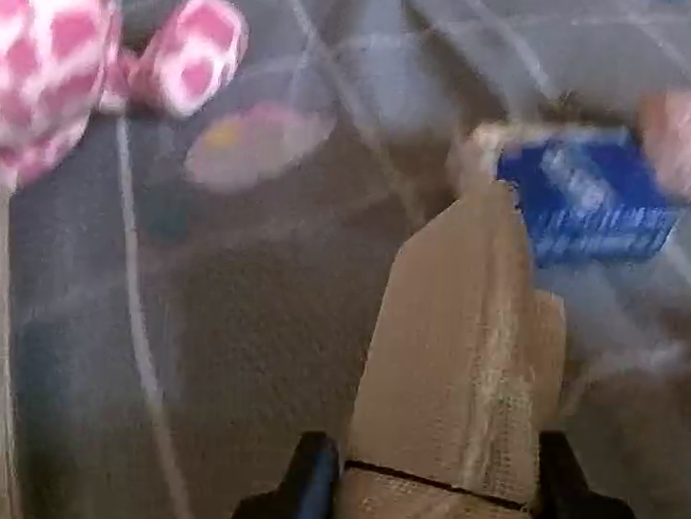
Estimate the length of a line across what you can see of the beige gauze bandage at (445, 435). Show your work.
Real size ≈ 3.7 cm
Opposite edges: (350, 422), (538, 448)
Apparent size = √((538 - 350)² + (448 - 422)²) = 190 px
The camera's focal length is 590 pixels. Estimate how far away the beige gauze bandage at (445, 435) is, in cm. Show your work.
Depth = focal length × real size / apparent size = 590 × 3.7 / 190 = 11.5 cm
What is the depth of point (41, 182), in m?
0.206
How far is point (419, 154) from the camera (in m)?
0.230
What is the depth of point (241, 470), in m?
0.151
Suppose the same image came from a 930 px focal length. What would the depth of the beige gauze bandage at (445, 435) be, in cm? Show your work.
Depth = focal length × real size / apparent size = 930 × 3.7 / 190 = 18.1 cm
